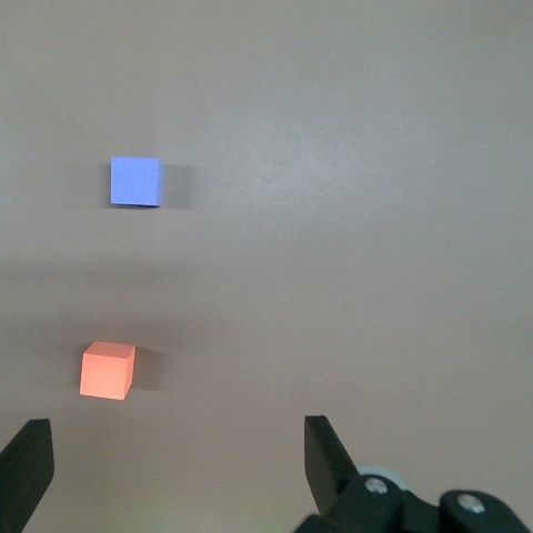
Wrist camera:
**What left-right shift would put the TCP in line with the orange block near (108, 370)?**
0.120 metres left

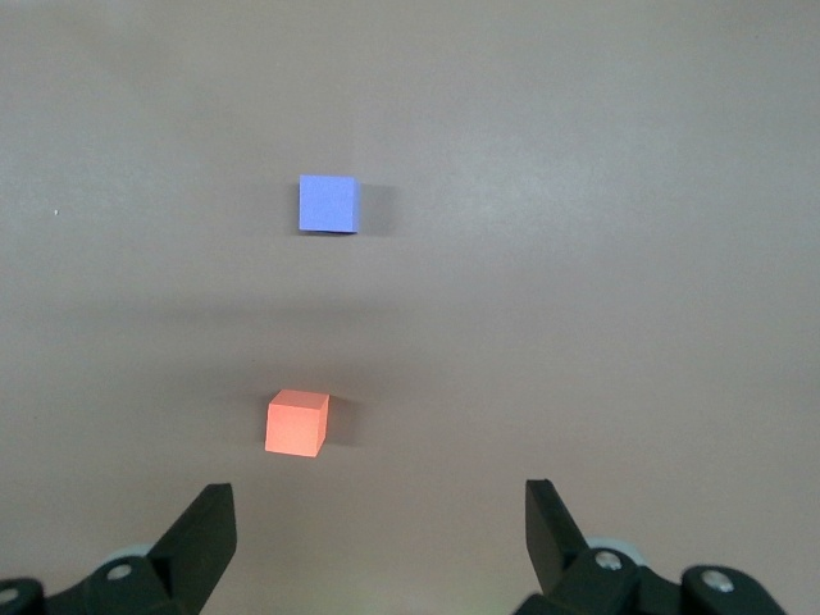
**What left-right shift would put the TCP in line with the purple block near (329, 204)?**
0.077 metres left

